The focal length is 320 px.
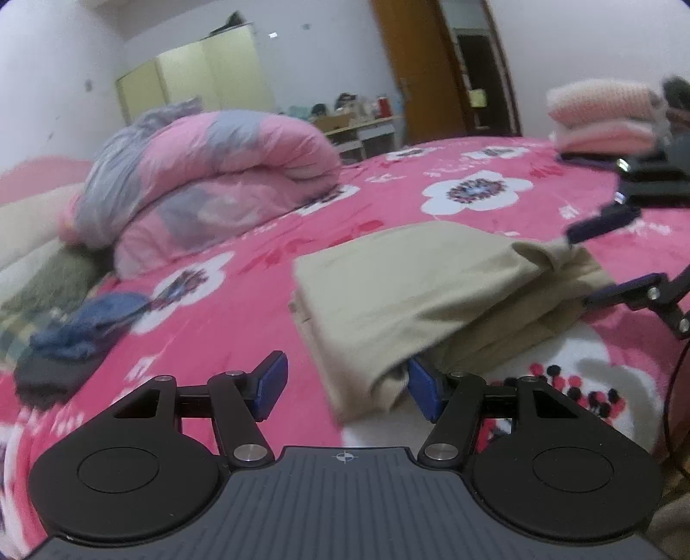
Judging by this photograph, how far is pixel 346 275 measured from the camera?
0.264 m

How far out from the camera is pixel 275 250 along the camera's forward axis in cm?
57.4

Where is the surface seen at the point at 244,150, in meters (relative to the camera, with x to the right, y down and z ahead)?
(-0.243, -0.319, 0.700)

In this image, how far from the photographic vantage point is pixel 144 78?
157.5 centimetres

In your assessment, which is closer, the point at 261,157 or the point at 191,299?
the point at 191,299

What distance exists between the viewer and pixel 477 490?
4.8 cm

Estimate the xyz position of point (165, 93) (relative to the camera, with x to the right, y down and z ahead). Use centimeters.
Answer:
(-121.6, -128.3, 165.4)

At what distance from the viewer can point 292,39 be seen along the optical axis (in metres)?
2.053

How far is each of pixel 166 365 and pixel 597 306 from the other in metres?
0.394

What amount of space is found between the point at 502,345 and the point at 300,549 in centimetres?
19.6

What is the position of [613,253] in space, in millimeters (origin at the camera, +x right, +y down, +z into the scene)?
(283, -32, 256)

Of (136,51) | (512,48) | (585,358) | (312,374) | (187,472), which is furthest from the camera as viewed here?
(136,51)

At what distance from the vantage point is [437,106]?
229.1cm

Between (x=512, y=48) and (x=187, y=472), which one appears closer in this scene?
(x=187, y=472)

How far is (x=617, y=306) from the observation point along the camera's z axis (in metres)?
0.197

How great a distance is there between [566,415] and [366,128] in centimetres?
238.6

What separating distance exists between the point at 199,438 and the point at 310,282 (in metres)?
0.156

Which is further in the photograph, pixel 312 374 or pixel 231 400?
pixel 312 374

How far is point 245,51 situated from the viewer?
1.730 metres

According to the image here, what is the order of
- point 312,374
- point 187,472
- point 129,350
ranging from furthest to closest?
point 129,350 > point 312,374 > point 187,472

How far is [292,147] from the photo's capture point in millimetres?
733

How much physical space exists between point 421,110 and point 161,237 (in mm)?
2223

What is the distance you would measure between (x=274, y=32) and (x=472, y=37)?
2052mm
